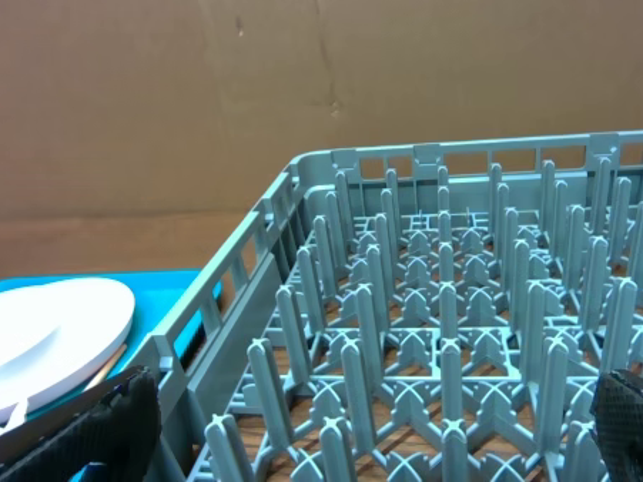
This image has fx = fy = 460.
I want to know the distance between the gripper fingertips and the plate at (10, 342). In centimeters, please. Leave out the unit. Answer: 38.0
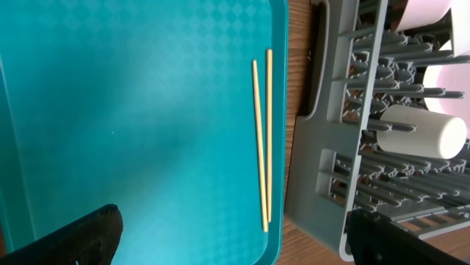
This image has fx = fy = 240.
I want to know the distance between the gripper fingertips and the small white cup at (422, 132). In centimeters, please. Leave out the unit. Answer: 33.5
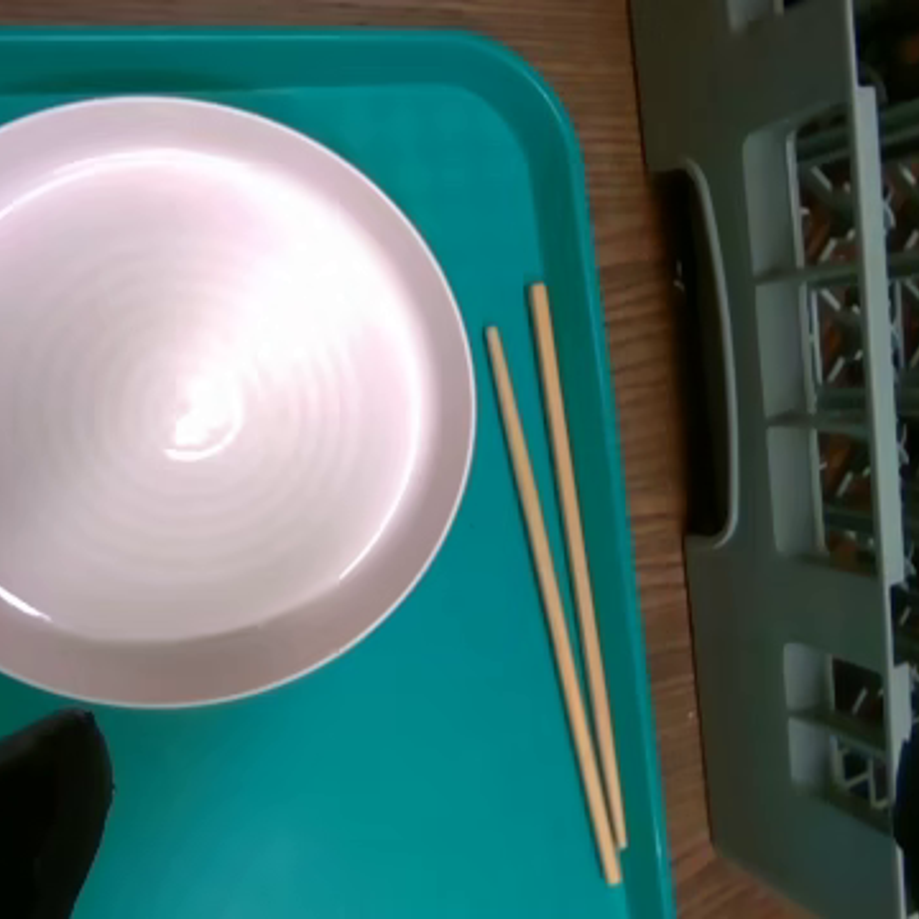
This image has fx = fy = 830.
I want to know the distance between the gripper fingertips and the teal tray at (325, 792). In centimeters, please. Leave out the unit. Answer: 23.1
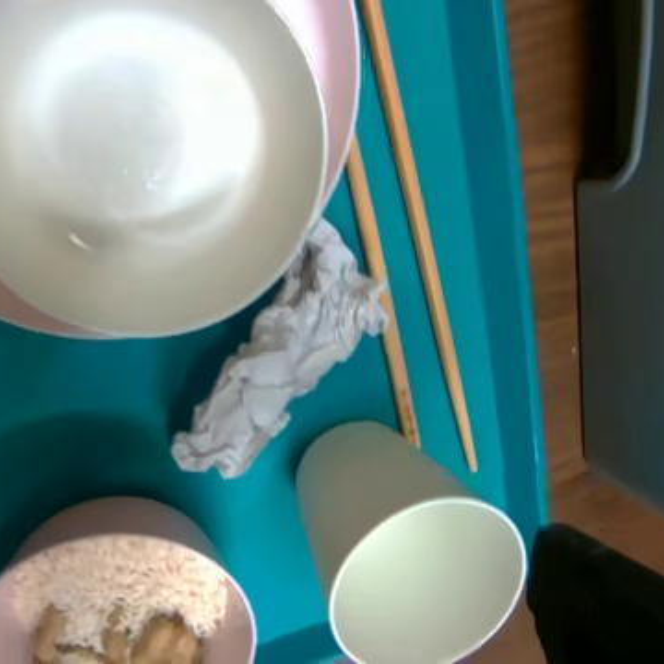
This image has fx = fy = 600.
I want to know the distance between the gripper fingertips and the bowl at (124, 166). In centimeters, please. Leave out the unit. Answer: 17.0
